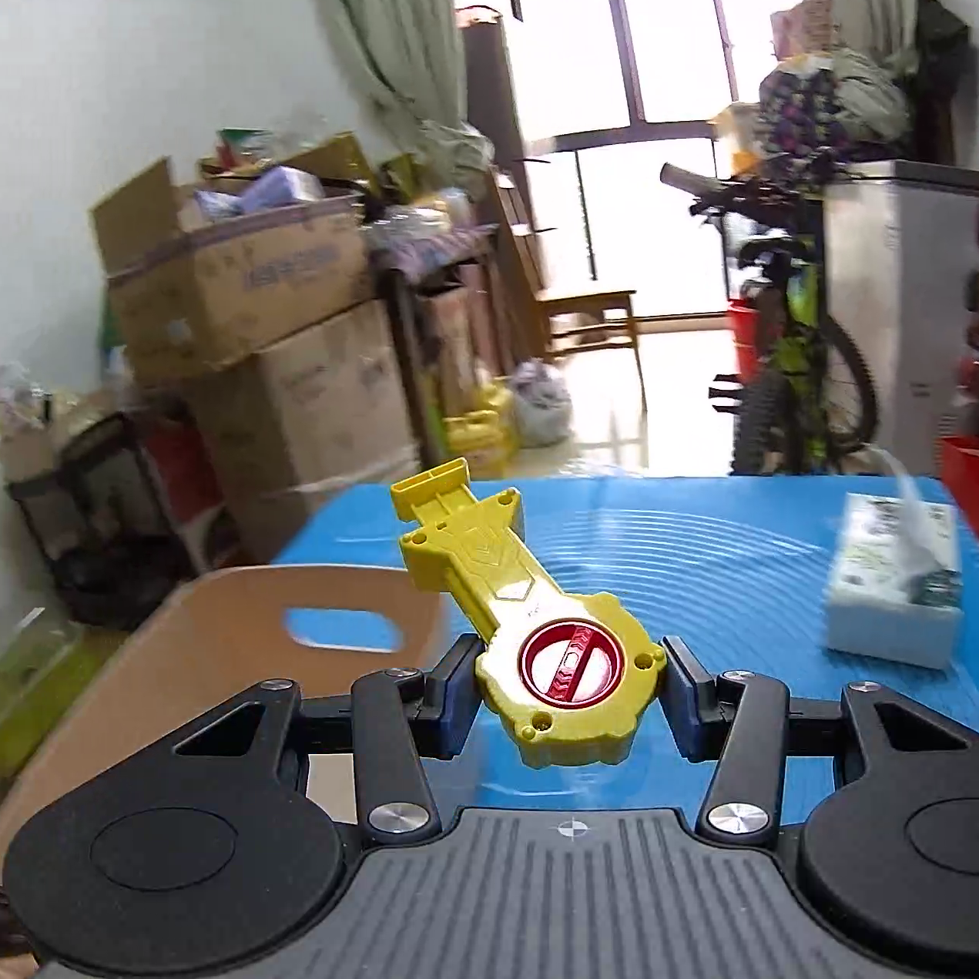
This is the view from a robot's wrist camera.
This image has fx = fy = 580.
Tell me how far into the scene the tissue pack sits, measured from the camera. Give it in mm.

around 311 millimetres

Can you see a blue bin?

no

From where this photo was taken, how far away is the bin seen at column 214, row 633? Give it in mm.

around 311 millimetres

